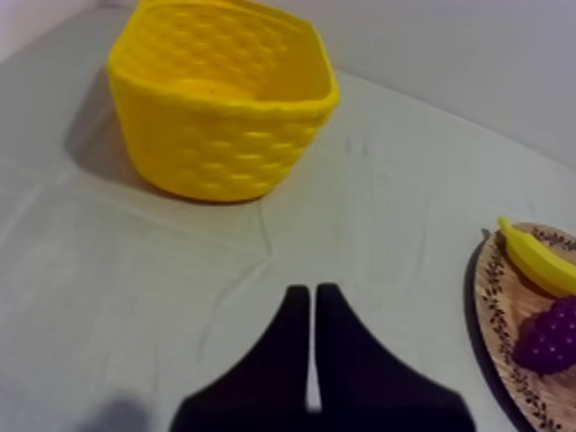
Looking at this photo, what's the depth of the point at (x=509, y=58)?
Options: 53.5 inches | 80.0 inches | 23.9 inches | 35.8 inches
23.9 inches
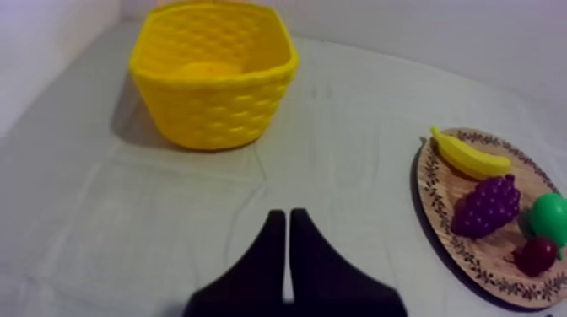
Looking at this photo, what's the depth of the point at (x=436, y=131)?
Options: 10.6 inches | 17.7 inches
17.7 inches
